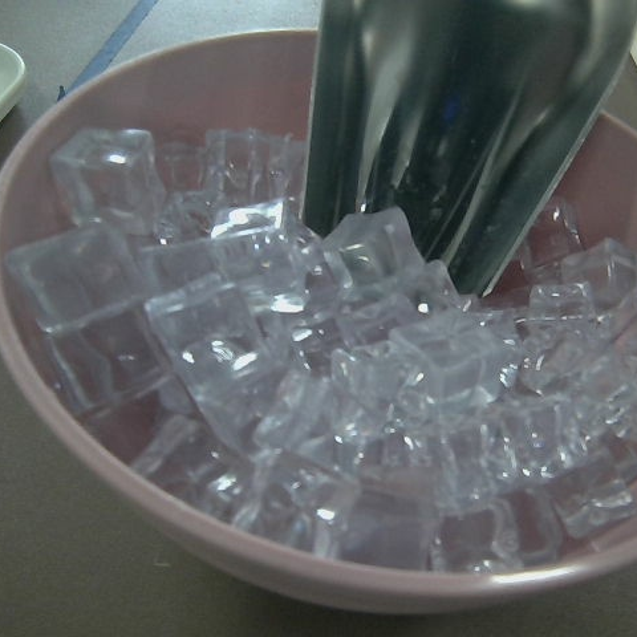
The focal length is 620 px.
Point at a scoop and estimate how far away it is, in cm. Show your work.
Pixel: (457, 106)
Opposite edges: (309, 126), (576, 148)
Span in pixels = √((576 − 309)² + (148 − 126)²) = 268 px
Physical span ≈ 8.9 cm
Distance from the camera = focal length × physical span ÷ span in pixels = 620 × 8.9 ÷ 268 = 20.6 cm
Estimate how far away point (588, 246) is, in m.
0.22
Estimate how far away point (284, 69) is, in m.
0.22
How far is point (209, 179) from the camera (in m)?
0.21
